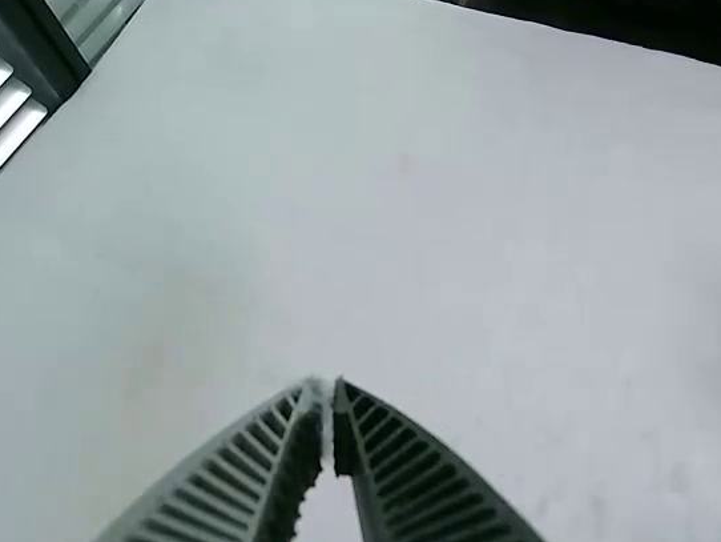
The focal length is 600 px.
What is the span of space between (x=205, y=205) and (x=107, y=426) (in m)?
0.149

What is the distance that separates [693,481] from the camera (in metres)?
0.307

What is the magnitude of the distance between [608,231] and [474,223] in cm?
7.8

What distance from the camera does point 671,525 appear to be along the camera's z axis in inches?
11.78

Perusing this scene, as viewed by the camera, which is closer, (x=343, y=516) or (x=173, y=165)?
(x=343, y=516)

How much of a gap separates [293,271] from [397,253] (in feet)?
0.212

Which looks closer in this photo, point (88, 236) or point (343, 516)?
point (343, 516)

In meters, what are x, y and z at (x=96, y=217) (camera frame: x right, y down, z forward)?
(-0.175, -0.035, 0.398)

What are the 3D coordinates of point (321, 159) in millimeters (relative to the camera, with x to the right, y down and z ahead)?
(-26, -75, 405)

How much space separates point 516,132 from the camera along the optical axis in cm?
40.2

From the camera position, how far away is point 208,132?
1.379 ft

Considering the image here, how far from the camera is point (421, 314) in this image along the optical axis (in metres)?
0.353

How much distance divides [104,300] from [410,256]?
19.1cm

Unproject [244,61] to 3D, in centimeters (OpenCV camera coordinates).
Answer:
(-8.6, -15.4, 44.5)

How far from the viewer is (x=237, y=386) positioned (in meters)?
0.342

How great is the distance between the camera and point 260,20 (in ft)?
1.514

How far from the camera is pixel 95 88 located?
44.6cm

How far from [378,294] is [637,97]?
219mm

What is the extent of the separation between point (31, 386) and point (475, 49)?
0.365m

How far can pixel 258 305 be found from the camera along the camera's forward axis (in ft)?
1.190

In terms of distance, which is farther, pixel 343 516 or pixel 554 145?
pixel 554 145
